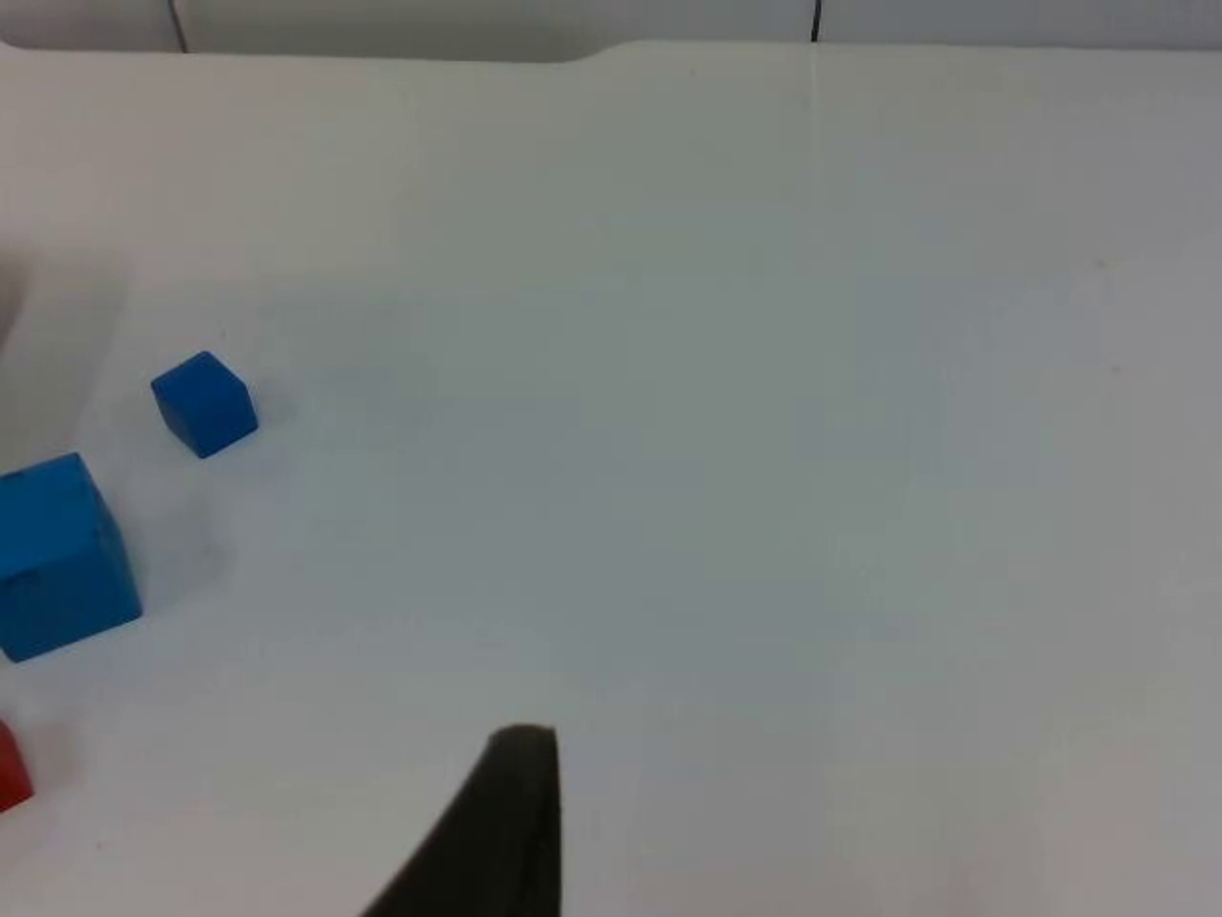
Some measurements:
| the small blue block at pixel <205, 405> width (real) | 0.039 meters |
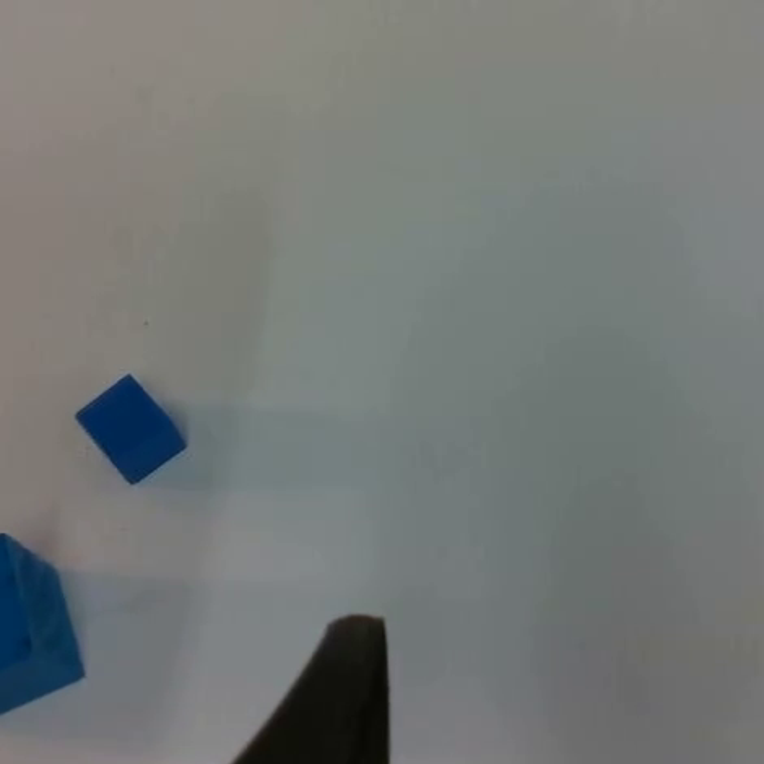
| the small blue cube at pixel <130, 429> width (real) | 0.038 meters |
